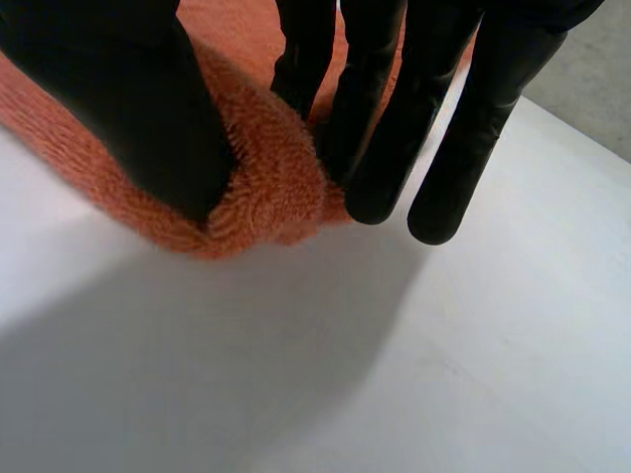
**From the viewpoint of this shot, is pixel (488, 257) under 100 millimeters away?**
No

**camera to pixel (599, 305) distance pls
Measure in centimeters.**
Estimated at 19.8 centimeters.

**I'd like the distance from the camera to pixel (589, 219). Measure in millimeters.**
286 millimeters from the camera.

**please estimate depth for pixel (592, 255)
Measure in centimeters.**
Roughly 24.1 centimeters.

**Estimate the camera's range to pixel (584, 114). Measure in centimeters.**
52.9 centimeters.

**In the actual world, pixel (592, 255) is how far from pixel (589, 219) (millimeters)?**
Close to 59 millimeters.

